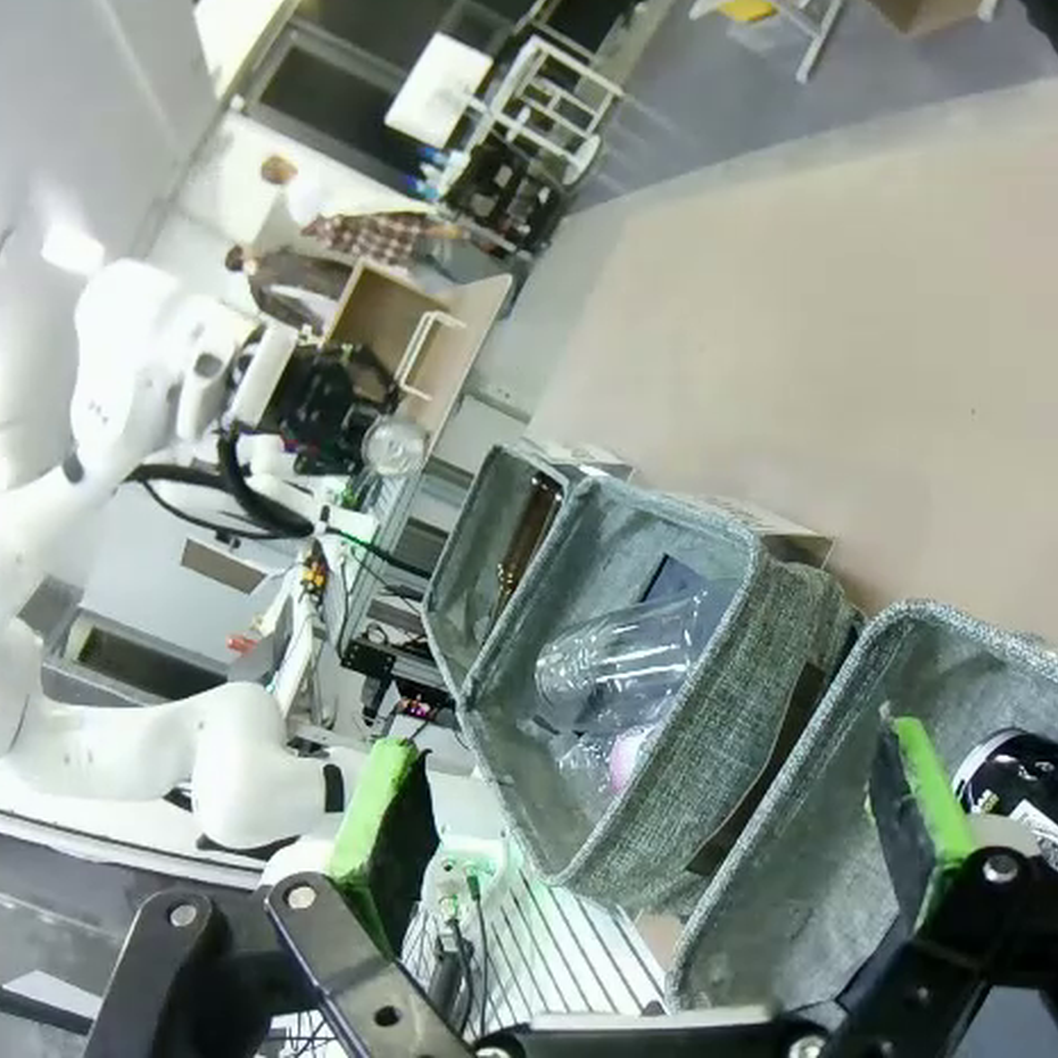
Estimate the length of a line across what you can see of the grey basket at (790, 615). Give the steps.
Actual size ≈ 22.4 cm
Opposite edges: (535, 864), (738, 521)
Size in pixels = √((738 − 535)² + (864 − 521)²) = 399 px
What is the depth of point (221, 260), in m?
4.558
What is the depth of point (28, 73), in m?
2.386
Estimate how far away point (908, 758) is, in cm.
12.8
